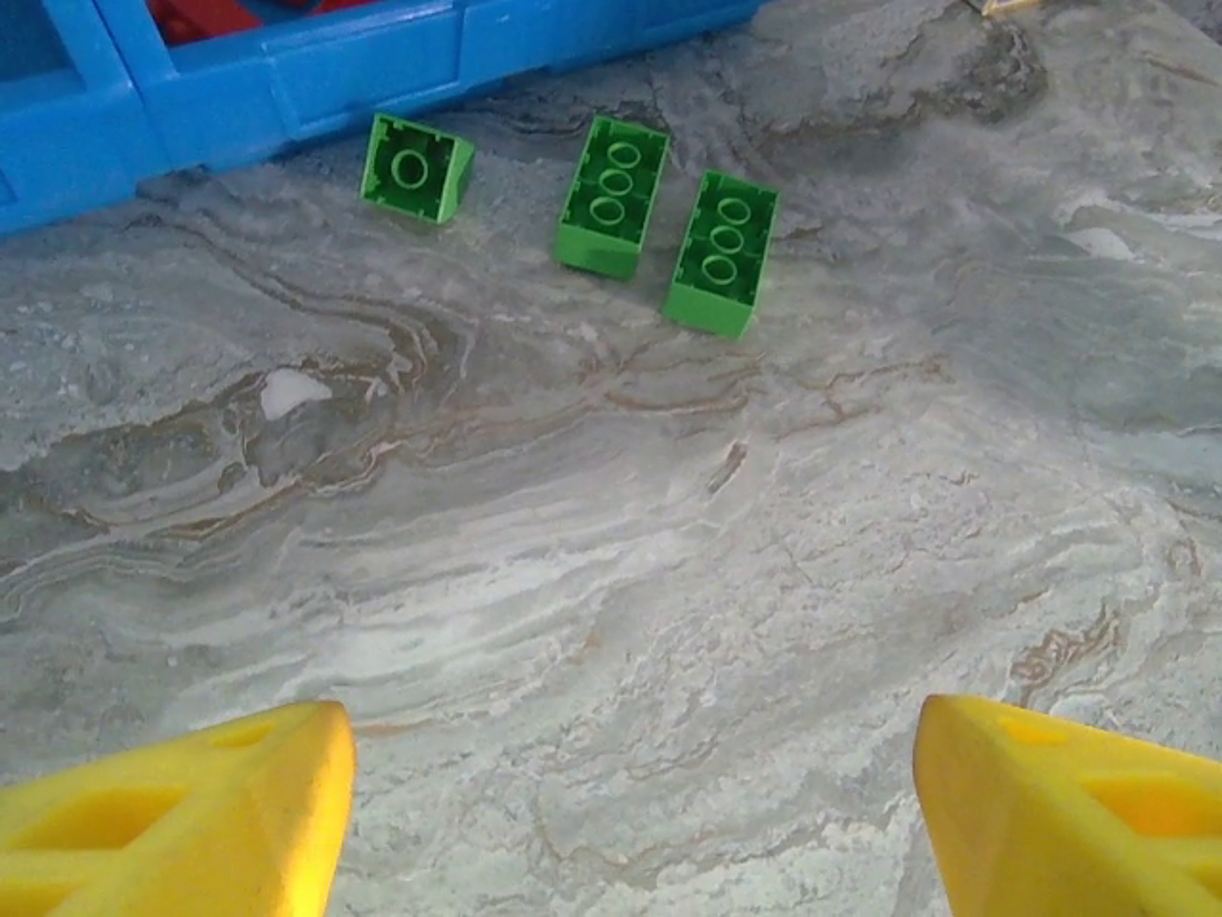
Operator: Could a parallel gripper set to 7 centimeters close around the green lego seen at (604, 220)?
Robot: yes
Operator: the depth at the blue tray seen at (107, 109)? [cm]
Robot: 22.3 centimeters
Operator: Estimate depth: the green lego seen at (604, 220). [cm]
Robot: 27.7 centimeters
